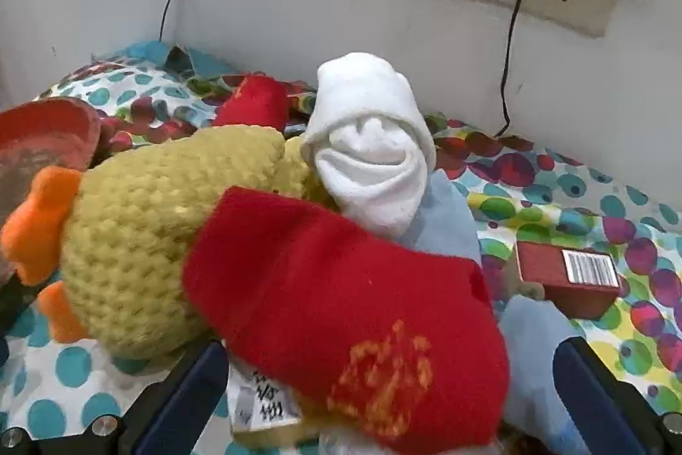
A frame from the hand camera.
Query: gripper aperture needed for the red sock at (387, 334)?
Result: roughly 5.1 cm
Query: Could you estimate how far the red sock at (387, 334) is from the camera?
Result: Close to 9.6 cm.
